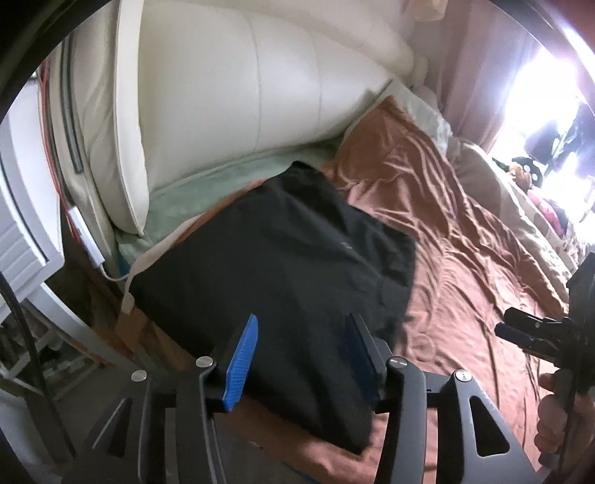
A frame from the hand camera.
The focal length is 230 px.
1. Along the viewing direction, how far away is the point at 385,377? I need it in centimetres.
About 6.8 cm.
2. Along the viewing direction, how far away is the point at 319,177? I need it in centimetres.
About 33.2 cm.
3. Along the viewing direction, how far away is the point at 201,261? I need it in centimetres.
About 20.3 cm.
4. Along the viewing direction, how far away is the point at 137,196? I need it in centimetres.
About 28.6 cm.
